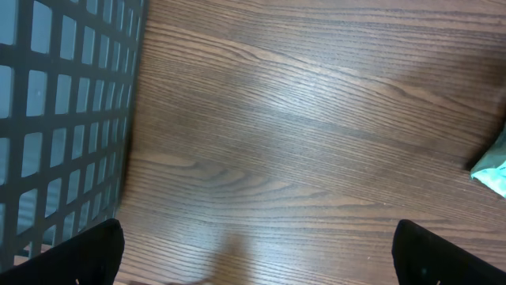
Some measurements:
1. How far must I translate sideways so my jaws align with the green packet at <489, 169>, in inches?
Right 12.1 in
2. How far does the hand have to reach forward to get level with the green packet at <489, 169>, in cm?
~21.3 cm
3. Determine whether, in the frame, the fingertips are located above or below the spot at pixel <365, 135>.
Below
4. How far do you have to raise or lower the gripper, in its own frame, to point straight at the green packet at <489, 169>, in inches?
Down 4.1 in
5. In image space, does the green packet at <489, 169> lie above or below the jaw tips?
Above
